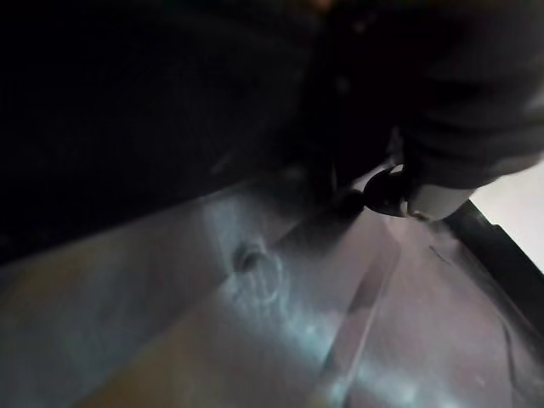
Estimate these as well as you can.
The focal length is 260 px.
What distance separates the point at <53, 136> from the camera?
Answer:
Its depth is about 0.046 m.
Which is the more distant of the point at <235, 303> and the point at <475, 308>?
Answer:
The point at <475, 308> is farther.
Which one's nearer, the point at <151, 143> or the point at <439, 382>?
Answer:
The point at <151, 143> is closer to the camera.
